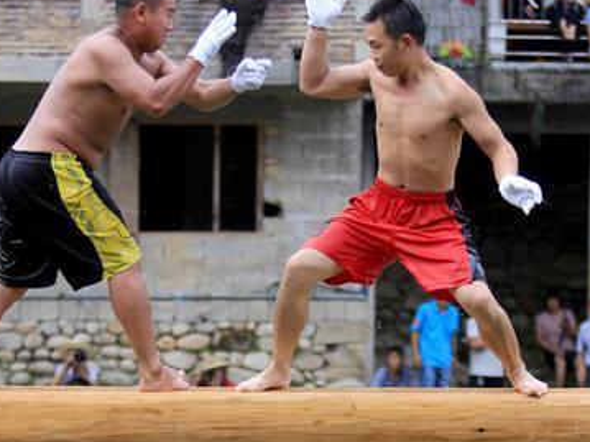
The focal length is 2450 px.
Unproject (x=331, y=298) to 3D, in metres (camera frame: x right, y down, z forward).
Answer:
(0.38, 0.82, 25.98)

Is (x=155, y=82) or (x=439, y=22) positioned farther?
(x=439, y=22)

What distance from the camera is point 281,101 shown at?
2637 centimetres

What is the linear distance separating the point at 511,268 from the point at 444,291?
19.4 metres

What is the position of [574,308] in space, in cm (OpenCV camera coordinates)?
(336, 105, 2934)

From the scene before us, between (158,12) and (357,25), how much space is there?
609 inches

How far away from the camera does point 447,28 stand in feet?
85.6

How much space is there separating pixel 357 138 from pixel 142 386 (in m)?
16.1

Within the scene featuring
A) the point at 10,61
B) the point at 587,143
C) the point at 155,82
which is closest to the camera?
the point at 155,82

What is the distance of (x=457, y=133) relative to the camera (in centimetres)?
1048

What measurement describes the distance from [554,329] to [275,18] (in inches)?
176

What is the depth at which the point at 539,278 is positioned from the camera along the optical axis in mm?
29642

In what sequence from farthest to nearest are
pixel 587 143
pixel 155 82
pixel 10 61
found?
pixel 587 143
pixel 10 61
pixel 155 82

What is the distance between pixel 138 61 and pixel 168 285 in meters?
15.9

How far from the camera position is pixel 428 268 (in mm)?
10398

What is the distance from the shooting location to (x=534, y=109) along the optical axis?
1040 inches

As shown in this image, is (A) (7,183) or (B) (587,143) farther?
(B) (587,143)

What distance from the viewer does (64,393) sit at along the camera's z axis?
34.1 ft

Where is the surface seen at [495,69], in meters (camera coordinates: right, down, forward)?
(2.11, -1.59, 25.78)

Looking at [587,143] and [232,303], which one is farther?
[587,143]

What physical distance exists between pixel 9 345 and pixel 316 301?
327 centimetres

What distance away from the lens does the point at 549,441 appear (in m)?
10.2

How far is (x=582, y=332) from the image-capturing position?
991 inches
